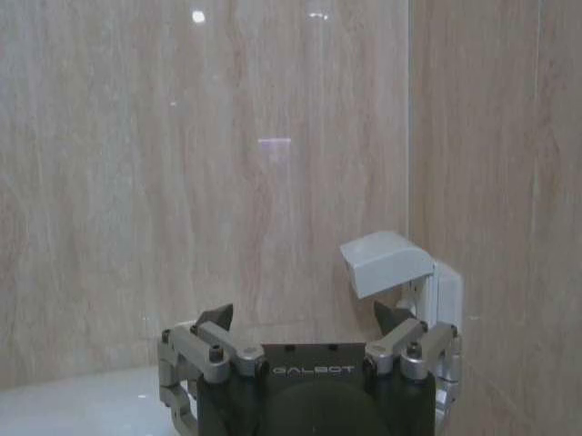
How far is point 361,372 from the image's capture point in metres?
0.124

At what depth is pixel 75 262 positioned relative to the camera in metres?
0.448

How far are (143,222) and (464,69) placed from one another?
1.593 ft

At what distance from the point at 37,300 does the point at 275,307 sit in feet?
1.211

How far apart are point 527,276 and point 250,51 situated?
40.4cm

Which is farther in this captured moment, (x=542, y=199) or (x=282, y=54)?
(x=282, y=54)

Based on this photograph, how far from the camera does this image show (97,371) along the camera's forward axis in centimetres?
46.1

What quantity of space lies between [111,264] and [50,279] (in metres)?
0.094

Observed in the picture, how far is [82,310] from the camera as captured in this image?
0.454 metres

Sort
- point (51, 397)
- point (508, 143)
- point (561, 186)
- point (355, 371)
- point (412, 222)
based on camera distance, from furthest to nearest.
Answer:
point (412, 222), point (51, 397), point (508, 143), point (561, 186), point (355, 371)

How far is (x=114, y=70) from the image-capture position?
415 millimetres

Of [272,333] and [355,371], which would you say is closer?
[355,371]

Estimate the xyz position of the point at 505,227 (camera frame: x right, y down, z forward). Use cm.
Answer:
(23.7, 0.4, 32.0)

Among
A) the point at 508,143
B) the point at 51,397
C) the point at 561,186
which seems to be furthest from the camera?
the point at 51,397

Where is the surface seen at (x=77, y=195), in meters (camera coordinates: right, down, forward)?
(-0.328, -0.030, 0.439)

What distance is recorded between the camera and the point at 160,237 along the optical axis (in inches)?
17.88

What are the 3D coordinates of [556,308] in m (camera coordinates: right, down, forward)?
(0.246, 0.060, 0.266)

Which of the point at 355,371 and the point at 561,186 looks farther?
the point at 561,186

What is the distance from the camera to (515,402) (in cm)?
31.7

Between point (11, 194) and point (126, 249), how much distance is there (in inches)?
6.92

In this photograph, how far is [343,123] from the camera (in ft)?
1.498

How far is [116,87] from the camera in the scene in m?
0.419

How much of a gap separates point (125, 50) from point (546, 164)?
52.0cm
